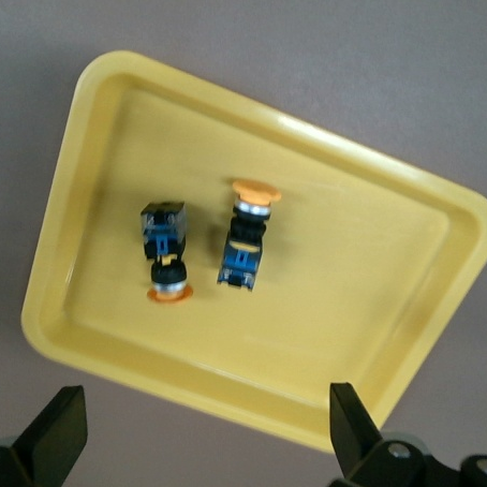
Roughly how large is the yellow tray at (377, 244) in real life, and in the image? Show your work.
Real size ~ 32.9 cm
Edge pixels: (51, 189), (434, 342)
Apparent size = sqrt((434 - 51)**2 + (342 - 189)**2) = 412 px
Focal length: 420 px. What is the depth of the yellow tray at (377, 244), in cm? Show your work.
Distance from the camera = focal length * real size / apparent size = 420 * 32.9 / 412 = 33.5 cm
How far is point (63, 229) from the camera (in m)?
0.328
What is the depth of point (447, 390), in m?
0.387
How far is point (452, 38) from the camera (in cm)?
29.4
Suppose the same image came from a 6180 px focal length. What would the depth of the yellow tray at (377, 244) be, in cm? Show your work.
Distance from the camera = focal length * real size / apparent size = 6180 * 32.9 / 412 = 493.5 cm
